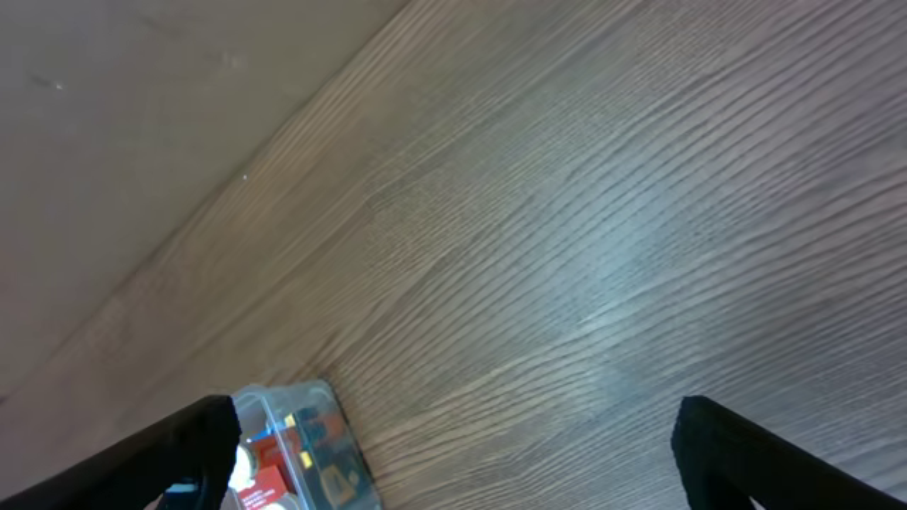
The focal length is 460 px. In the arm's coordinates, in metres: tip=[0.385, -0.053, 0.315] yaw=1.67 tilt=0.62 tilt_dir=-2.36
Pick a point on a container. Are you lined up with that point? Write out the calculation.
Container: pixel (291, 393)
Where the gripper would land, going straight down: (609, 307)
Gap right in the image ≈ -0.300 m
Gap up in the image ≈ -0.093 m
Image right, in the arm's axes = (cos(yaw), sin(yaw)) = (cos(1.67), sin(1.67)) = (-0.099, 0.995)
Image up, in the arm's axes = (-sin(yaw), cos(yaw)) = (-0.995, -0.099)
Move = gap right × image right + gap up × image up = -0.300 × (-0.099, 0.995) + (-0.093) × (-0.995, -0.099) = (0.122, -0.289) m
Target = tip + move = (0.385, -0.053) + (0.122, -0.289) = (0.507, -0.342) m
Length of the move = √(0.122² + (-0.289)²) = 0.314 m
Lined up (within 0.02 m)? 0.314 ≥ 0.02, so no
